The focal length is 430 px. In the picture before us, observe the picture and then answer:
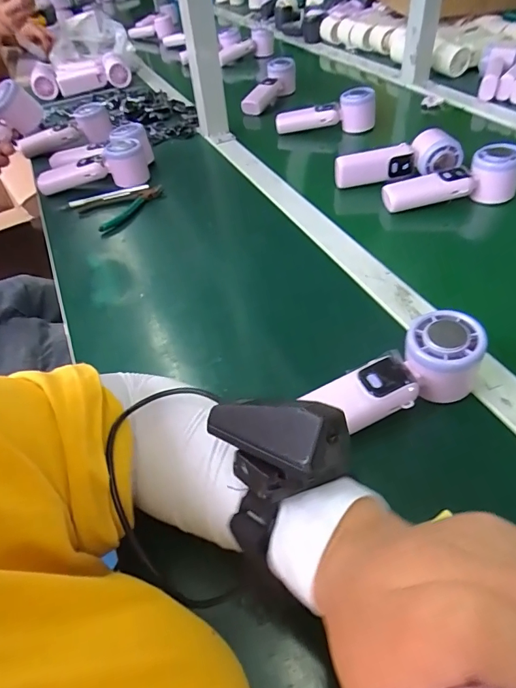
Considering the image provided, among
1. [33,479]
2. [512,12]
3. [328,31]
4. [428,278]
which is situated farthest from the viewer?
[328,31]

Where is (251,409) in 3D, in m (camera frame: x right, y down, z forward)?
(-0.003, 0.032, 0.211)

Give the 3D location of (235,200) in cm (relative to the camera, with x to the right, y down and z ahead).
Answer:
(-3.3, -21.1, 63.7)

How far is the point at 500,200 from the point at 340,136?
330 millimetres

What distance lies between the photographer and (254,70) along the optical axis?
1.15 meters

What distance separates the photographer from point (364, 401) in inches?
12.64

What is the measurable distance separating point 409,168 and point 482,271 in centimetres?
18.0

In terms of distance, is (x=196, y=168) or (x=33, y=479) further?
(x=196, y=168)

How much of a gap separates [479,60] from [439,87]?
0.09 metres

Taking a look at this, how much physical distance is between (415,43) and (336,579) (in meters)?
0.95

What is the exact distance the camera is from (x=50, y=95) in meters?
1.01

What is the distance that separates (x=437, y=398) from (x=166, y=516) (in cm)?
22.5

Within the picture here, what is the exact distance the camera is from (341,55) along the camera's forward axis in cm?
108.5

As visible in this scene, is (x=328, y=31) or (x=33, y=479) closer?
(x=33, y=479)

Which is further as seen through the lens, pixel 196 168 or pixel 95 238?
pixel 196 168

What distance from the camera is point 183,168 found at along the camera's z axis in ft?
2.41

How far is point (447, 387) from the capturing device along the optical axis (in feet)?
1.12

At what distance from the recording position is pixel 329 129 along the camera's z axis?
762 millimetres

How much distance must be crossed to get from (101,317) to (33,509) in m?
0.33

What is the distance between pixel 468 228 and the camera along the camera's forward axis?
576 mm

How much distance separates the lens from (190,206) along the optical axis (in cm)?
66.7

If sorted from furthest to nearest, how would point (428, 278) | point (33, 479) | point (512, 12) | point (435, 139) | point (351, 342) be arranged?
point (512, 12), point (428, 278), point (435, 139), point (351, 342), point (33, 479)

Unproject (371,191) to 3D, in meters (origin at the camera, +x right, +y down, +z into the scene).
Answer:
(0.163, -0.219, 0.619)
